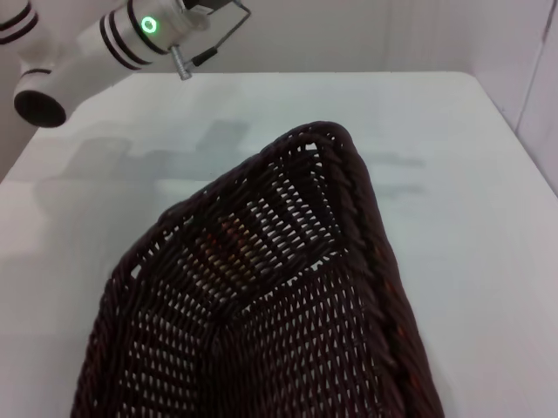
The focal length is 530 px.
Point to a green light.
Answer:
(149, 25)

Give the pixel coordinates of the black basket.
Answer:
(261,305)

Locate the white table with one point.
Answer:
(436, 131)

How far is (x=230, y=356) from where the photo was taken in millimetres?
370

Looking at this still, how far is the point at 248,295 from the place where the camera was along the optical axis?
39.4 cm

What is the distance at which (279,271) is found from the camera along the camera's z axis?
0.392m

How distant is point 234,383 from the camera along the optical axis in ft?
1.161

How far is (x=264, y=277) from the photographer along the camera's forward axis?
0.392 m
